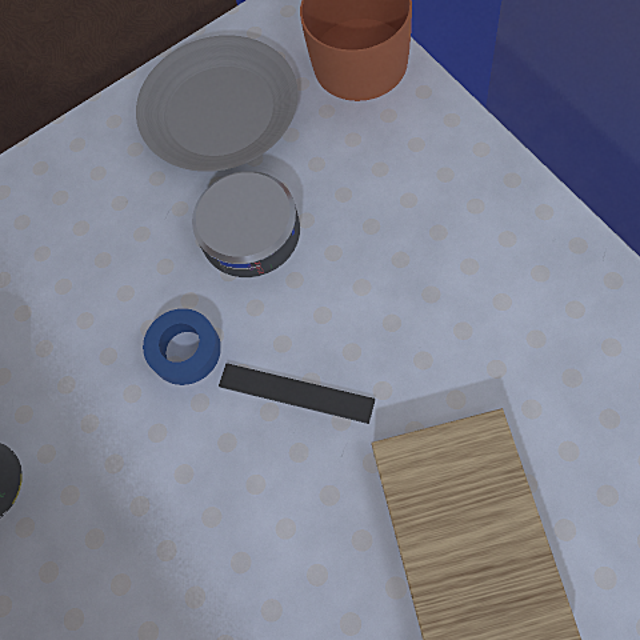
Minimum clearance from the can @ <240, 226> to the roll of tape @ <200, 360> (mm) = 42 millimeters
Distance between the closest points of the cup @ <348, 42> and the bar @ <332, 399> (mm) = 263 millimeters
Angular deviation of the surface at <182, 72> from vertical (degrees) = 61 deg
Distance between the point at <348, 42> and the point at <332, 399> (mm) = 337 millimeters
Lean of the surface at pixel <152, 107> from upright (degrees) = 61 deg
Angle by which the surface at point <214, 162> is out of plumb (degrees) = 61 deg
